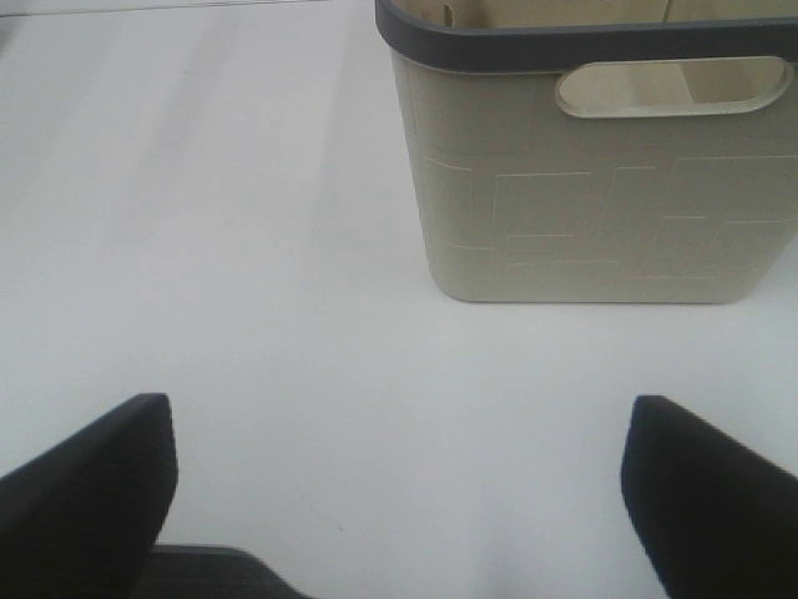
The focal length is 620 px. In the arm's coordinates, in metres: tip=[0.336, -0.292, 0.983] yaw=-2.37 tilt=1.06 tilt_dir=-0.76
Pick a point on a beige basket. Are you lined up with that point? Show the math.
Beige basket: pixel (575, 212)
Spot straight below the gripper: below the image
Offset right in the image ≈ 0.074 m
Offset up in the image ≈ 0.141 m
Image right, in the arm's axes = (cos(yaw), sin(yaw)) = (cos(-2.37), sin(-2.37)) = (-0.717, -0.697)
Image up, in the arm's axes = (-sin(yaw), cos(yaw)) = (0.697, -0.717)
Move = offset right * image right + offset up * image up = 0.074 * (-0.717, -0.697) + 0.141 * (0.697, -0.717) = (0.045, -0.153) m
Target = tip + move = (0.336, -0.292) + (0.045, -0.153) = (0.381, -0.445) m
Distance to move = sqrt(0.045^2 + (-0.153)^2) = 0.159 m
Lined up (within 0.02 m)? 0.159 >= 0.02, so no
